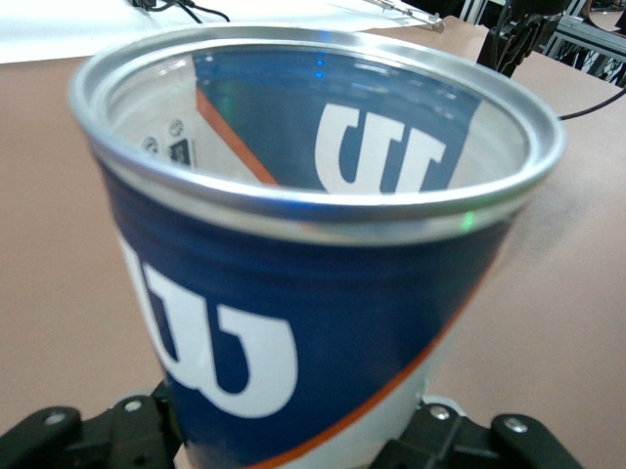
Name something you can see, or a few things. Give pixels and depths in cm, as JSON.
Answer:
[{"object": "can", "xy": [293, 264], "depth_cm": 6.0}]

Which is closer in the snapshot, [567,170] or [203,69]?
[203,69]

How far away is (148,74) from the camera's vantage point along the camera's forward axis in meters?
0.10

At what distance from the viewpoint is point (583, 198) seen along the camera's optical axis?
45.0 centimetres

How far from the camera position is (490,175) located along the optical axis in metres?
0.10

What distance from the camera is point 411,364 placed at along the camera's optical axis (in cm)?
7.7

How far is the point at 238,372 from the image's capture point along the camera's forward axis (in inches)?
2.93

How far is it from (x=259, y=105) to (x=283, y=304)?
0.08 metres

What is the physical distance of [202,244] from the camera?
0.202ft

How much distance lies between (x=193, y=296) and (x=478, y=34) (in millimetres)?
1075

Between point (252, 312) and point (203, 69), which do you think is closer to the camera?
point (252, 312)

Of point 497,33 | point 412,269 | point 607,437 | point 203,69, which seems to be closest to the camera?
point 412,269

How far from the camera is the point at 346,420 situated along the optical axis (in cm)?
7.8

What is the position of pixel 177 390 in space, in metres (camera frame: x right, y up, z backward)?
(-0.033, -0.036, -0.090)

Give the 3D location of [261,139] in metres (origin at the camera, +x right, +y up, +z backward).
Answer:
(-0.018, 0.033, -0.126)

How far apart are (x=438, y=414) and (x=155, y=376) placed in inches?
7.38

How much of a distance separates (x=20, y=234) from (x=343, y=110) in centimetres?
28.6

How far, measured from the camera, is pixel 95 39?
56.7cm
